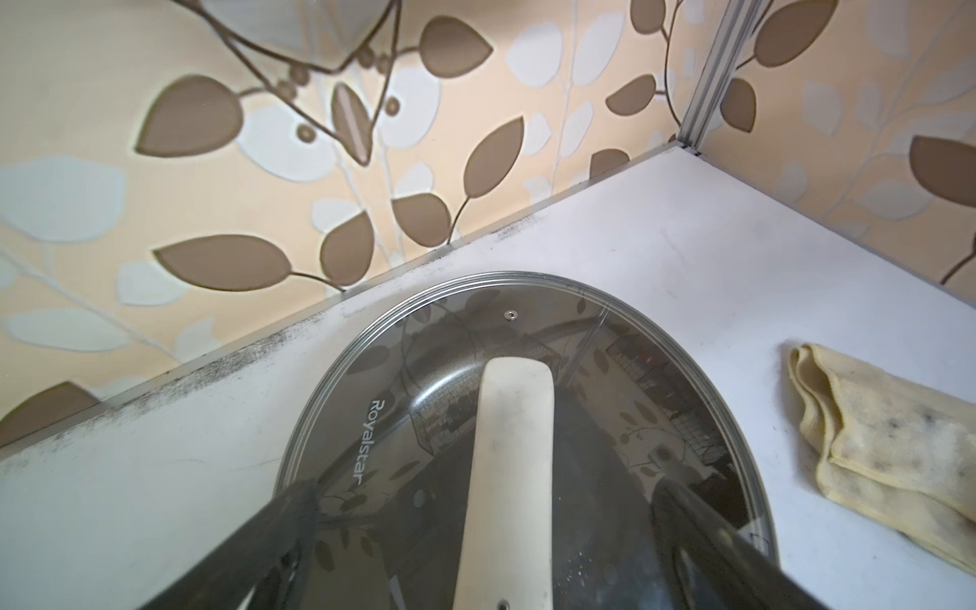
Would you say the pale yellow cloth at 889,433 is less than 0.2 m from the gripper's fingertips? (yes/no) no
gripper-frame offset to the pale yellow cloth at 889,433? right by 0.340 m, then down by 0.131 m, then forward by 0.147 m
